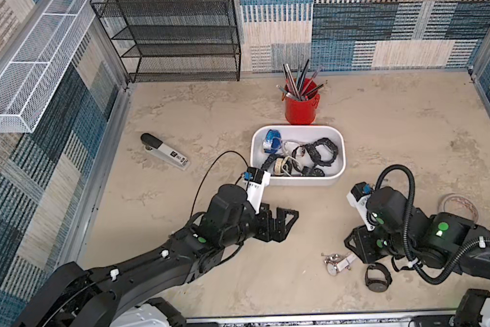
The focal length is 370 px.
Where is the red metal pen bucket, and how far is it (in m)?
(301, 95), 1.068 m
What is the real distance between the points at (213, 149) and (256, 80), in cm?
29.5
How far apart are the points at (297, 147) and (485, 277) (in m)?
0.54
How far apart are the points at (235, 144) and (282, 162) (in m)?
0.17
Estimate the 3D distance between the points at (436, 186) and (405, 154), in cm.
11.8
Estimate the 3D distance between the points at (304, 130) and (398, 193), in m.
0.41
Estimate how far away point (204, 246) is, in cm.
64.0
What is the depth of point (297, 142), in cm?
103.0
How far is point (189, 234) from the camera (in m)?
0.65
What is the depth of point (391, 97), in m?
1.18
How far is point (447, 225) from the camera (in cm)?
58.7
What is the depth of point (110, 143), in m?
1.10
